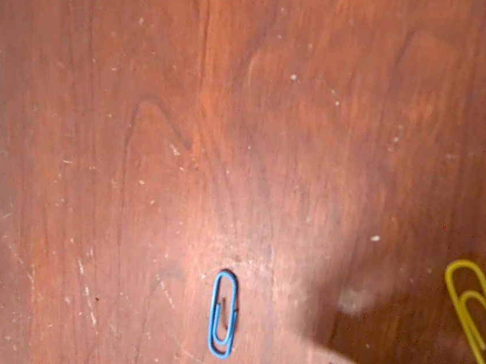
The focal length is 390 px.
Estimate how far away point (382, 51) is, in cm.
8.3
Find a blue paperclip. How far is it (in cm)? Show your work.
Pixel: (218, 342)
Edge pixels: (220, 358), (227, 269)
Apparent span = √((227 - 220)² + (358 - 269)²) = 89 px
Real span ≈ 2.8 cm
Depth = focal length · real span / apparent span = 390 · 2.8 / 89 = 12.3 cm
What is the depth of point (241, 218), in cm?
10.7
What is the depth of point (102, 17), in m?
0.11
